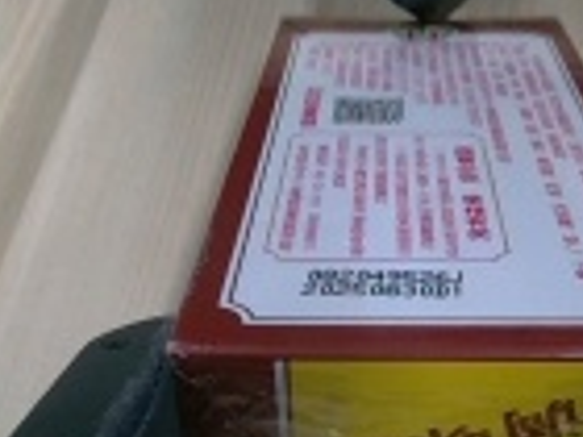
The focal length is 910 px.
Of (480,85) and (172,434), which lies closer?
(172,434)

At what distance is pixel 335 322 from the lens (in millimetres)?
87

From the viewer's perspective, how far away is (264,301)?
0.091m

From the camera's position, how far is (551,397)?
0.275ft

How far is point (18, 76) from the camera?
0.229m

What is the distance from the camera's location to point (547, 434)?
86 millimetres

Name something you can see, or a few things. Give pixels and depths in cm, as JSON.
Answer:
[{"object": "red box", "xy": [455, 181], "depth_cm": 11.6}]

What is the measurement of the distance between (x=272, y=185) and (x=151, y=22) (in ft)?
0.437

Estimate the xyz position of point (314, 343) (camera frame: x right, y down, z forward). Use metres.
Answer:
(0.002, 0.012, 0.085)

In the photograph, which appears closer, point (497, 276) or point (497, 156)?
point (497, 276)

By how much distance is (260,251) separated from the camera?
0.099m

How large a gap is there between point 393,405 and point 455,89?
0.083 meters

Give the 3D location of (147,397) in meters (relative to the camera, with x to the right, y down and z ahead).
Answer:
(-0.013, 0.016, 0.082)

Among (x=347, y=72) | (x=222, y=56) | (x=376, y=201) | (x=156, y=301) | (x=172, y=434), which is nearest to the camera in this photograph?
(x=172, y=434)

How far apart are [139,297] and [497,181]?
9.7 centimetres

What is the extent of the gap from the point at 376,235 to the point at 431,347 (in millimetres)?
20

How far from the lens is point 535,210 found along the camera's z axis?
10.5 centimetres

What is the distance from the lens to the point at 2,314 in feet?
0.621
